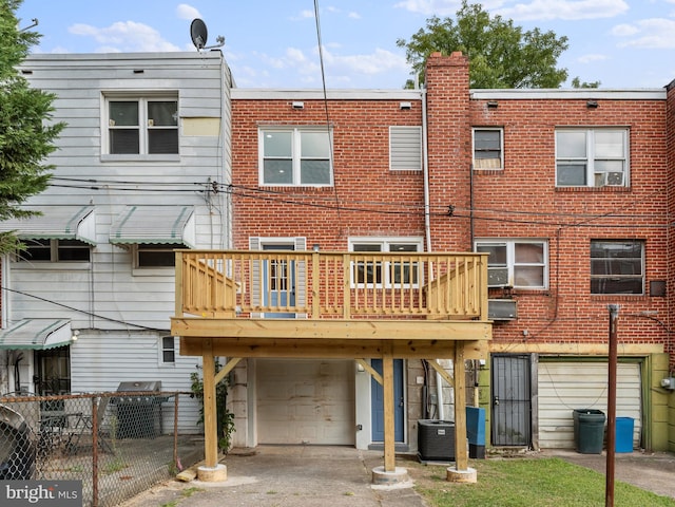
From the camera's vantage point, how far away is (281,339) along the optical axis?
8500mm

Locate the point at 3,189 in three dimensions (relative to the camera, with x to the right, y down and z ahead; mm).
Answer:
(-4307, -823, 7043)

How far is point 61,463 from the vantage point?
803cm

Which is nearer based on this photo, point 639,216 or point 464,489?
point 464,489

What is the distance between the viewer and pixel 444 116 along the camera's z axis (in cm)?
1178

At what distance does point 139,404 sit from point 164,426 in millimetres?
820

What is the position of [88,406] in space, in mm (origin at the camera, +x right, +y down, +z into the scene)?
(-4933, 3014, 10797)

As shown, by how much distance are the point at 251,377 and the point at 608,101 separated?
978 cm

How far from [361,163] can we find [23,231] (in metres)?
6.87

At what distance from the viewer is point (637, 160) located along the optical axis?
12.0 m

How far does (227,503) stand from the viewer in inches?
283

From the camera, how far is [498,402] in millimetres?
11898

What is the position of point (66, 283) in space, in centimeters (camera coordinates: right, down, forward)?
(-554, 62, 1118)

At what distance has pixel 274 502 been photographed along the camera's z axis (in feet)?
23.8

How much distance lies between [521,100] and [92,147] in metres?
9.23

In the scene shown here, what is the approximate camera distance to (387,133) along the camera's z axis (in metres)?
12.0

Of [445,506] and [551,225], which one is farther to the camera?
[551,225]

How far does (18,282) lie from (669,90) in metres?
14.4

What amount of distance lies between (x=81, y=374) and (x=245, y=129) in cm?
615

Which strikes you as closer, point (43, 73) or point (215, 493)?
point (215, 493)

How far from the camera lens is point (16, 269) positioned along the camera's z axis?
11164 mm
